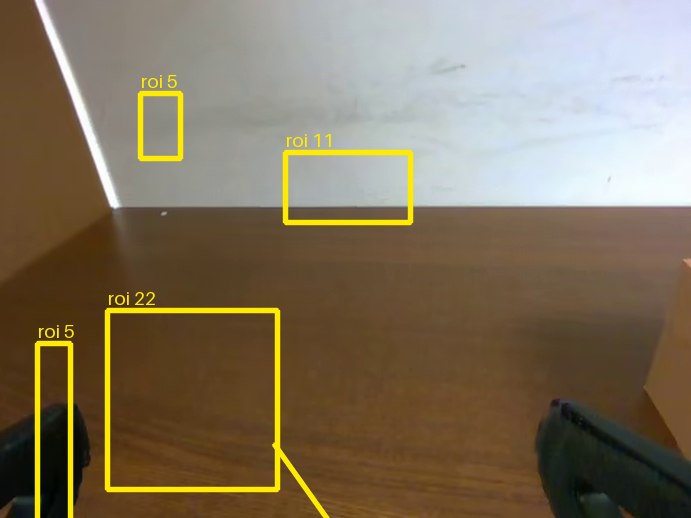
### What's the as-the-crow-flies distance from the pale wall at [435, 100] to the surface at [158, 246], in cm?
39.3

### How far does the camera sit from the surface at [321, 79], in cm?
57.9

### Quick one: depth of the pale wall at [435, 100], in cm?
56.2

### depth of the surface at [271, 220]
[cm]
63.3

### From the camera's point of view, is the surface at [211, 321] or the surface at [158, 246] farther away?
surface at [158, 246]

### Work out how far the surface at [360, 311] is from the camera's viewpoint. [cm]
43.0

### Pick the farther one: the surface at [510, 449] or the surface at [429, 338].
surface at [429, 338]

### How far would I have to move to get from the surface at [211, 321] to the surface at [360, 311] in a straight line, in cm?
14.1

